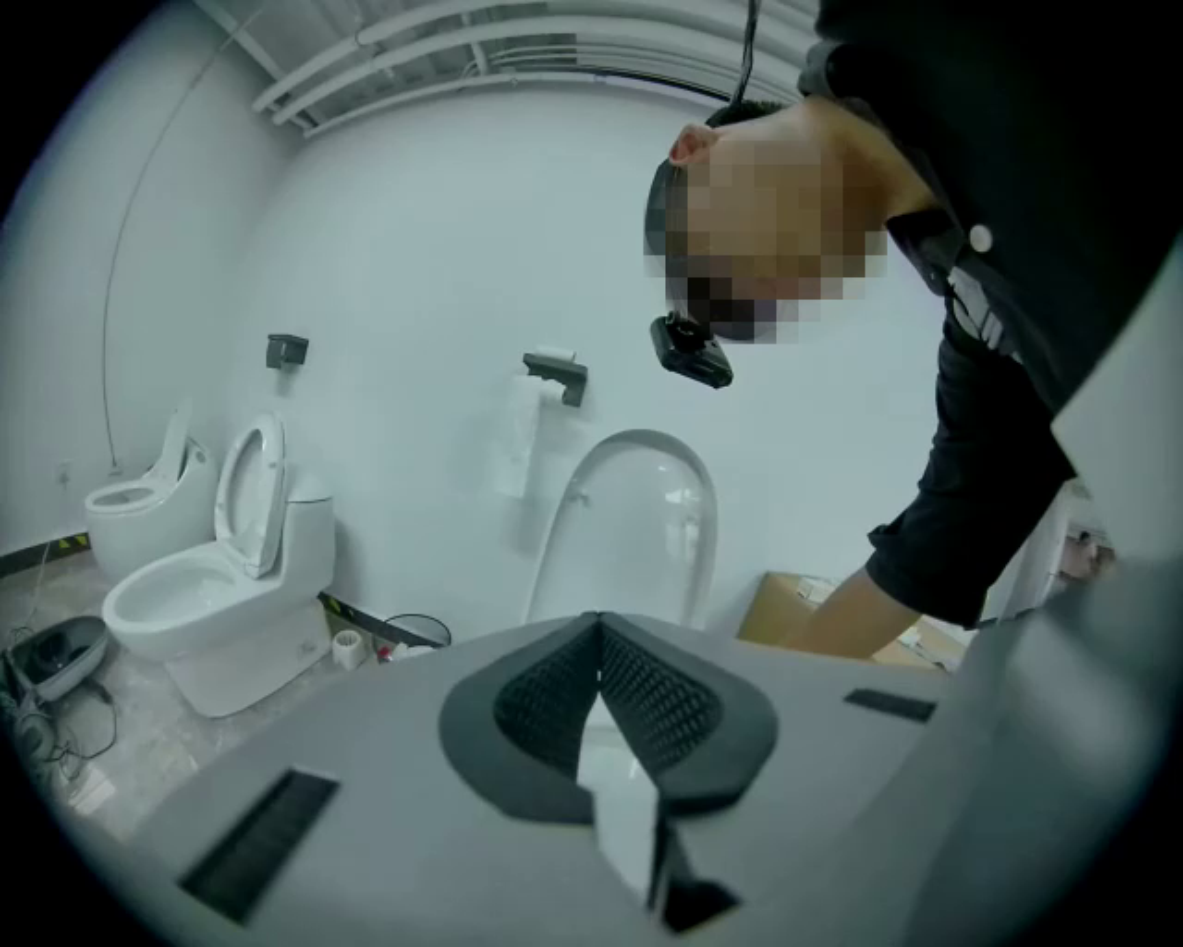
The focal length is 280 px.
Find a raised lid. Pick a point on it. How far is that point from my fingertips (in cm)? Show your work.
Where the fingertips would meet: pixel (612, 603), depth: about 11.0 cm
Raised lid: pixel (636, 526), depth: about 59.1 cm
Ahead = object depth - fingertip depth = 59.1 - 11.0 = 48.1 cm
Right of the fingertips: about 8.5 cm
Down from the fingertips: about 5.6 cm
Straight-line distance = sqrt(ahead^2 + right^2 + down^2) = sqrt(48.1^2 + 8.5^2 + 5.6^2) = 49.2 cm
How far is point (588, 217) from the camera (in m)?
0.69
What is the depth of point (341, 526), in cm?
82.7
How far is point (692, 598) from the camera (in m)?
0.58
